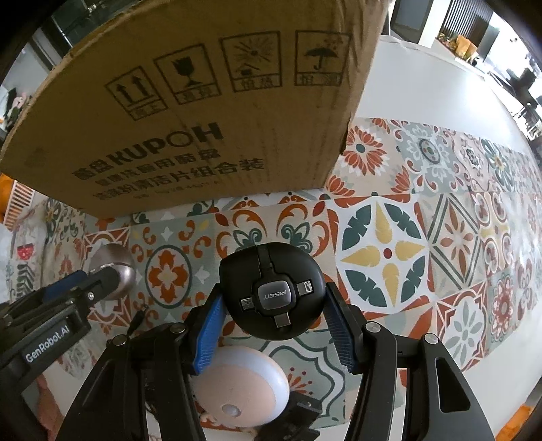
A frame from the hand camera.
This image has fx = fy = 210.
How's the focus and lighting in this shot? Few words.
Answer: Mostly sharp, evenly lit
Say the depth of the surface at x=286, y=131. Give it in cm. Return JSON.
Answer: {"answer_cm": 8.7}
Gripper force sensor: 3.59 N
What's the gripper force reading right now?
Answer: The gripper force sensor reads 3.59 N.
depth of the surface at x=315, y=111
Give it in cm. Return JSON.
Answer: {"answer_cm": 7.4}
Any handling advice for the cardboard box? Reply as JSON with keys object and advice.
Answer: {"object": "cardboard box", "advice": "Keep it upright and dry, as the printed arrow and umbrella symbols suggest, and avoid crushing its sides."}
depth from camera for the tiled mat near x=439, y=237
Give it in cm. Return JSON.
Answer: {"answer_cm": 14.8}
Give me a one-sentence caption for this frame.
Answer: A black gripper reaches toward a round black object on a colorful patterned mat, with a cardboard box behind it.
